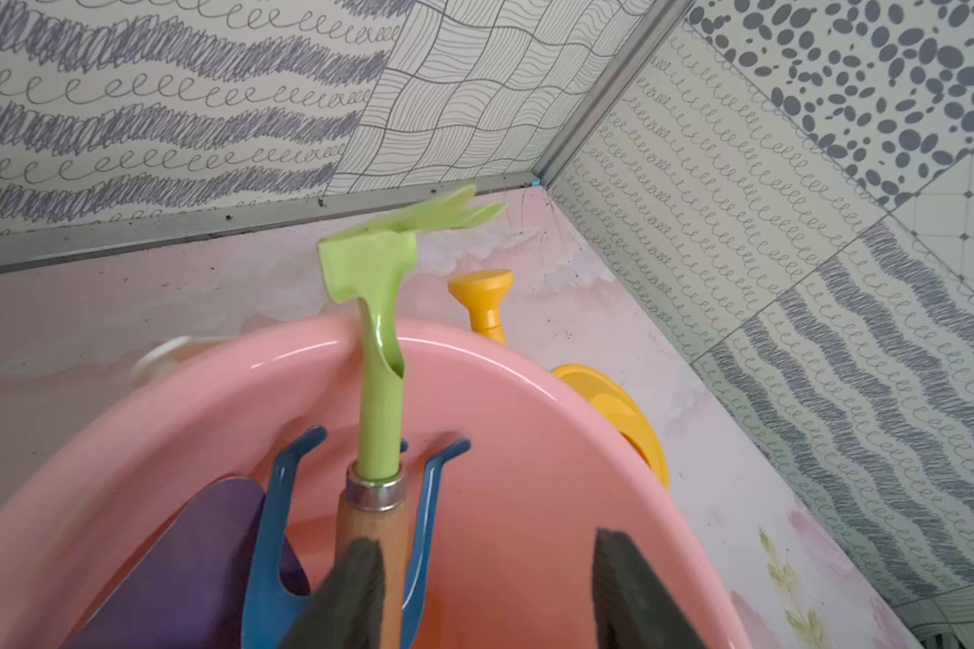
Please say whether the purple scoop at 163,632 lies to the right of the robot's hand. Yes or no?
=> no
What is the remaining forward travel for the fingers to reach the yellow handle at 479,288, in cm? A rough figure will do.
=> approx. 21 centimeters
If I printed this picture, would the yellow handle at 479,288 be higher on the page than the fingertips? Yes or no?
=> yes
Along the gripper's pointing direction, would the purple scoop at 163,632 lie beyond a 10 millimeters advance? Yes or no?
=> yes
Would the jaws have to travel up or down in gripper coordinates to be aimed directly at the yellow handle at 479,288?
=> down
